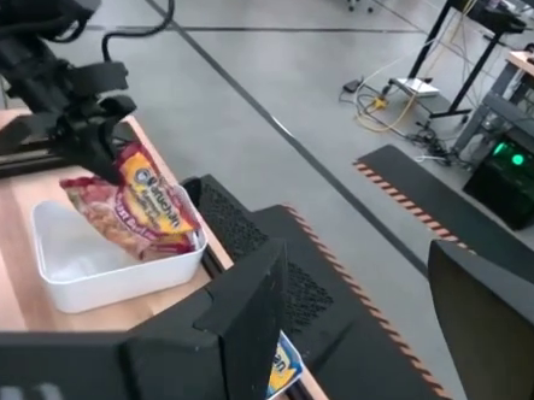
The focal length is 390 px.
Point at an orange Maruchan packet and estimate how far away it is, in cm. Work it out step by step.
Position in the image: (138, 213)
Edge pixels: (102, 233), (169, 185)
Apparent size = √((169 - 102)² + (233 - 185)²) = 82 px
Physical size ≈ 10.3 cm
Depth = focal length × physical size / apparent size = 390 × 10.3 / 82 = 49.0 cm
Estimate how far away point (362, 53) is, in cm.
399.2
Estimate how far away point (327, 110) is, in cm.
289.4
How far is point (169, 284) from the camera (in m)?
0.560
